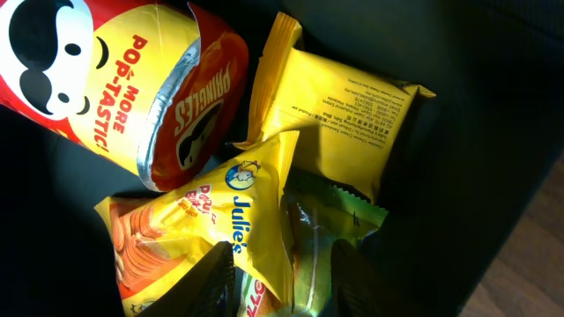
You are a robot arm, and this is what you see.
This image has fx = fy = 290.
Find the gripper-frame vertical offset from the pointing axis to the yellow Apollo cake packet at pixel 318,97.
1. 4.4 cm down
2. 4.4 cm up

2

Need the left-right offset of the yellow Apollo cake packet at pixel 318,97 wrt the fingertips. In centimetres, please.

1.6 cm to the right

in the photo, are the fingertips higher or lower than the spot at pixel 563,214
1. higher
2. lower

2

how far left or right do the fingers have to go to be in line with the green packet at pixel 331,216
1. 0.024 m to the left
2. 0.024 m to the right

2

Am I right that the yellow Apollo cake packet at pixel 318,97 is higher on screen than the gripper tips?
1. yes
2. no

1

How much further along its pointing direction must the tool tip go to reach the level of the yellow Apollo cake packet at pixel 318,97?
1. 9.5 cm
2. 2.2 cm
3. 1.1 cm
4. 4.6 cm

4

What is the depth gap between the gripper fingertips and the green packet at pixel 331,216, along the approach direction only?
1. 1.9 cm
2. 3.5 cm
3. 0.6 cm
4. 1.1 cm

2

